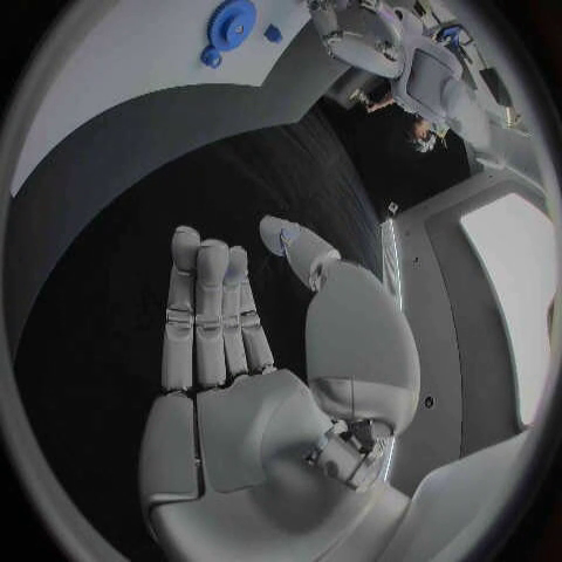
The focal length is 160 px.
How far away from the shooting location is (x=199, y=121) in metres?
0.210

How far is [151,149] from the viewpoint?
0.551 feet

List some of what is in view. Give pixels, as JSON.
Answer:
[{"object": "gear", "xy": [232, 22]}]

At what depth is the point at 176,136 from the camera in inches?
7.65
